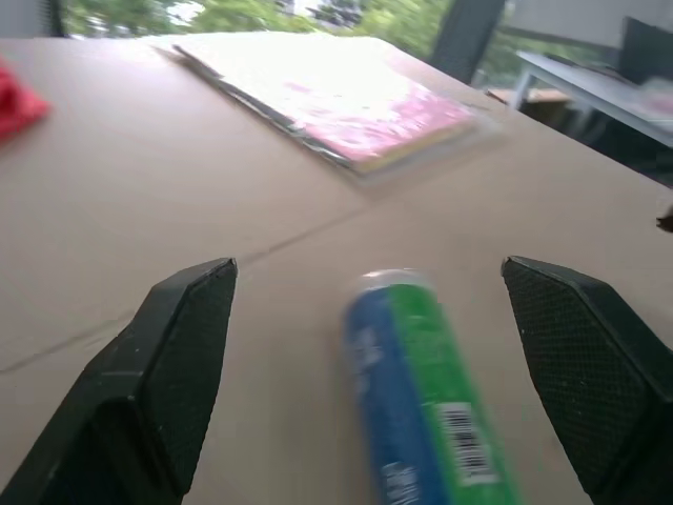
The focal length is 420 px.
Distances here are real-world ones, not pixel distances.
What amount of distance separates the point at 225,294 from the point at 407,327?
4.93 inches

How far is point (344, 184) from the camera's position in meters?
0.37

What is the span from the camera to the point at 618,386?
62mm

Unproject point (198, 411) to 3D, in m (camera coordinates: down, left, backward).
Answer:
(0.028, 0.025, -0.073)

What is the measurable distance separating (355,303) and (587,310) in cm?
16.1

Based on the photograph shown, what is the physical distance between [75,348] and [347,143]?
0.959 ft

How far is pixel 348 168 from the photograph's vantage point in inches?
15.66

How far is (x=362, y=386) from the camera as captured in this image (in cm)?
19.5

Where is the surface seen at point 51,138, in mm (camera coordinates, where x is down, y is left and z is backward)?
(-89, 219, -314)

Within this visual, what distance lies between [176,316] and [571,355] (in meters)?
0.07

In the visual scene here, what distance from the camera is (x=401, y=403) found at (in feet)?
0.57

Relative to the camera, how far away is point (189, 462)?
0.07m

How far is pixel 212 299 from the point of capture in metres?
0.08

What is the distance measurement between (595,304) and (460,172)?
406 millimetres

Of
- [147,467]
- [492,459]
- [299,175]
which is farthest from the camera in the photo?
[299,175]

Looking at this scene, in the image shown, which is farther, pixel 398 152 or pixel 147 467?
pixel 398 152

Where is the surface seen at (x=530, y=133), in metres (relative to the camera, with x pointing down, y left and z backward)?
(-0.183, -0.293, -0.624)

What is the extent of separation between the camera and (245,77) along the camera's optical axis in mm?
488

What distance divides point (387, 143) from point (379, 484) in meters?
0.33

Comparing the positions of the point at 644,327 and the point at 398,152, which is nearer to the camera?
the point at 644,327

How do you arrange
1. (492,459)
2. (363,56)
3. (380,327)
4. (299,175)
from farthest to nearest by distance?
(363,56), (299,175), (380,327), (492,459)

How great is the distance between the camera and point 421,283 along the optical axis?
223mm

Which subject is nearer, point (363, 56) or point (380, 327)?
point (380, 327)
